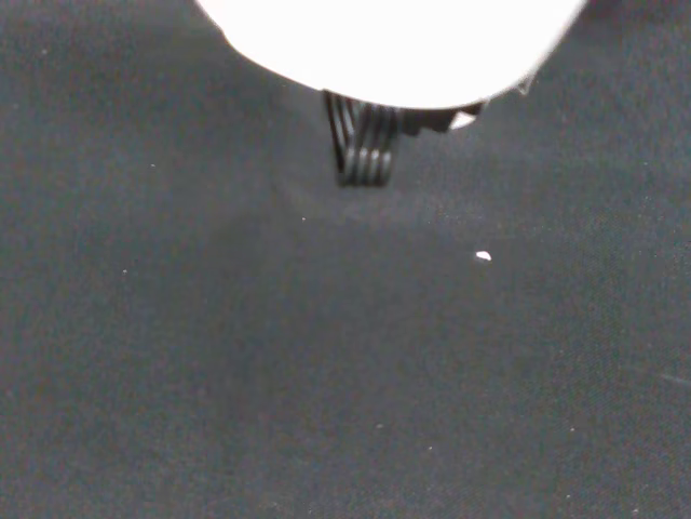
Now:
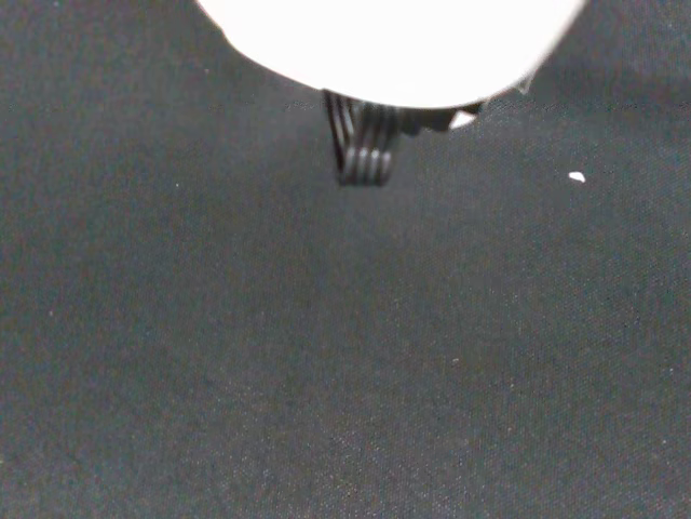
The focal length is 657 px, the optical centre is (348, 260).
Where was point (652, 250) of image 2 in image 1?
[552, 320]
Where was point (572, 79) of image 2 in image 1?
[479, 169]
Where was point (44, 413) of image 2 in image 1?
[2, 487]
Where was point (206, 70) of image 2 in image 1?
[154, 166]
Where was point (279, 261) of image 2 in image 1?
[219, 338]
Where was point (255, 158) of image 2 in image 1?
[197, 244]
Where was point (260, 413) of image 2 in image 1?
[201, 482]
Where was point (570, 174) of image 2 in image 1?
[478, 253]
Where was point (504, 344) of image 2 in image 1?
[423, 410]
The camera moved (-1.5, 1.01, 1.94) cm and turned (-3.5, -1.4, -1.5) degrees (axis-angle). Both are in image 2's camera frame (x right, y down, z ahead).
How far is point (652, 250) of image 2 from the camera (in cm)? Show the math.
Same point in image 1: (552, 320)
Lens distortion: small
Corrected for the turn = (552, 320) rotated by (3.5, 1.4, 1.5) degrees = (568, 286)
Shift in x = 568 - 652 = -84 px
Pixels from centre = 568 - 348 = 220 px
Depth = (focal length × move right - pixels from centre × move ahead) / shift = (657 × (-1.5) - 220 × 1.94) / (-84) = (-985.5 - 426.8) / (-84) = -1412.3 / (-84) = 16.8 cm
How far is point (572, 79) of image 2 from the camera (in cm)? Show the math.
Same point in image 1: (479, 169)
Lens distortion: small
Corrected for the turn = (479, 169) rotated by (3.5, 1.4, 1.5) degrees = (500, 131)
Shift in x = 500 - 572 = -72 px
Pixels from centre = 500 - 348 = 152 px
Depth = (focal length × move right - pixels from centre × move ahead) / shift = (657 × (-1.5) - 152 × 1.94) / (-72) = (-985.5 - 294.88) / (-72) = -1280.38 / (-72) = 17.8 cm
